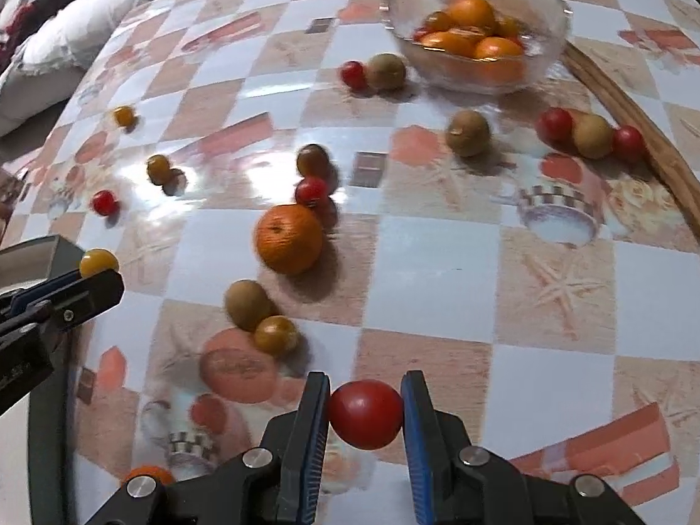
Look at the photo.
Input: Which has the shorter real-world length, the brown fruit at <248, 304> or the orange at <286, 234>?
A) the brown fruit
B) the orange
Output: A
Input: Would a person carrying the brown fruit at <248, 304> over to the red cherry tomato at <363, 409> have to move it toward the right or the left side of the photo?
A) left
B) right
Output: B
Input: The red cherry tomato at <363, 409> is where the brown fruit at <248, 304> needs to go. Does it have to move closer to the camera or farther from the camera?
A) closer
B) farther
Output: A
